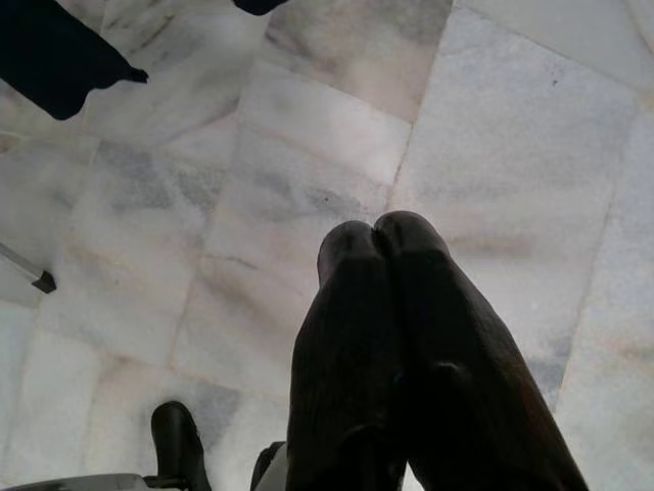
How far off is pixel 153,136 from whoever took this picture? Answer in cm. around 75.1 cm
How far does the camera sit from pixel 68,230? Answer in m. around 0.749 m
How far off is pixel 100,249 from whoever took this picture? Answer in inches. around 28.9 in
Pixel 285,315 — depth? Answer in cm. around 67.0 cm
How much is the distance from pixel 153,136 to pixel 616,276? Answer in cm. around 81.4 cm
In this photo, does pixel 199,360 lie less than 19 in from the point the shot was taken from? no
